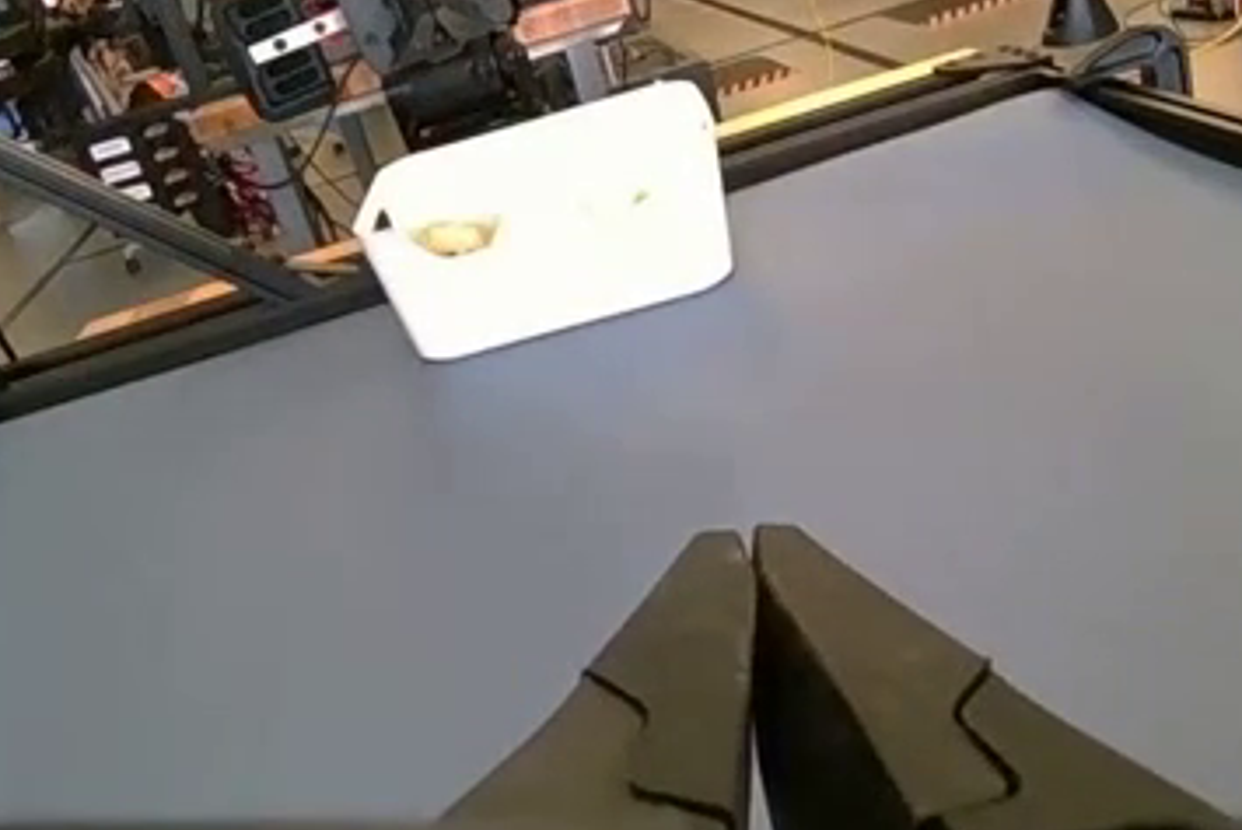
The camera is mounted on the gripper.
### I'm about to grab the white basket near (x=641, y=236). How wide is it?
~18.2 centimeters.

